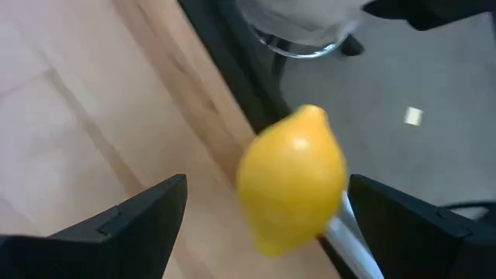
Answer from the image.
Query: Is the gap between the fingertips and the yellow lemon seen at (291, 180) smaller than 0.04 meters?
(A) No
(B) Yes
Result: B
